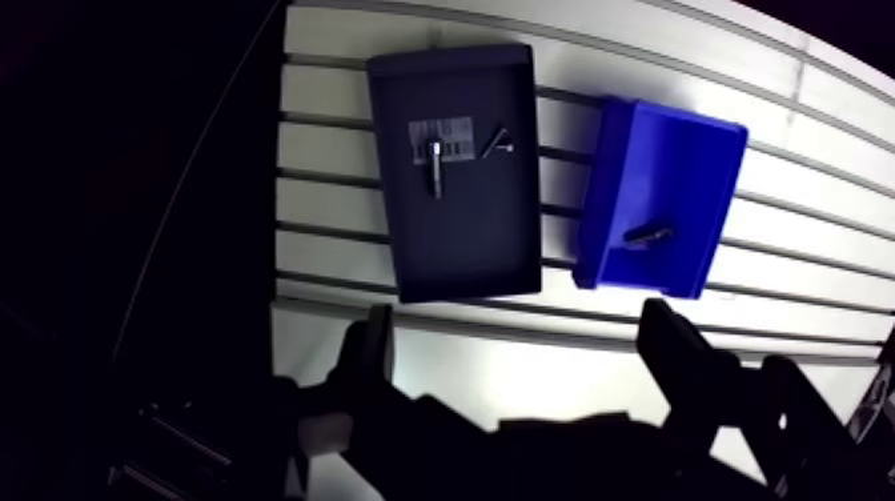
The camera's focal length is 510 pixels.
Looking at the picture, what's the actual width of the dark tray seen at <464, 233>, in mm? -> 126 mm
How far does the blue bin seen at <669, 149> lie from the point of view of this shot, in mm? -> 410 mm
Report the point-to-point distance between the blue bin seen at <669, 149> and the dark tray seen at <464, 233>. [mm] -> 199 mm
